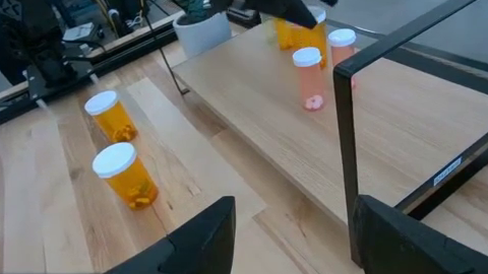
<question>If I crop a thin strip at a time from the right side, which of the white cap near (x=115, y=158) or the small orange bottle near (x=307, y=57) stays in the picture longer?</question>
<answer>the white cap</answer>
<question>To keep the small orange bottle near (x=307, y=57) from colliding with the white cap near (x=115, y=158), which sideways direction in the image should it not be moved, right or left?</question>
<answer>left</answer>
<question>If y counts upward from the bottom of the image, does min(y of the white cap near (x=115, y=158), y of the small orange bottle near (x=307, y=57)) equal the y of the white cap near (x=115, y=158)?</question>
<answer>yes</answer>
